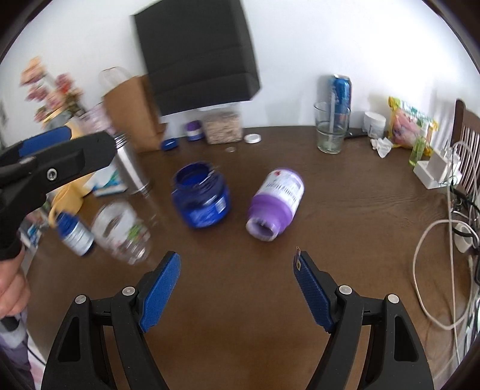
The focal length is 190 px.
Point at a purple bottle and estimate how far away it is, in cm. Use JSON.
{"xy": [275, 204], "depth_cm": 23.0}
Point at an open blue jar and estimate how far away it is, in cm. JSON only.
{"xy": [200, 194], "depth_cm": 26.0}
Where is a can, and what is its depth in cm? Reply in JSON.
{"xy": [340, 90], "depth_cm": 35.4}
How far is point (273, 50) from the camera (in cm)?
35.9
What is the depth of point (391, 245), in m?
0.204
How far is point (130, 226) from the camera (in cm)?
23.0
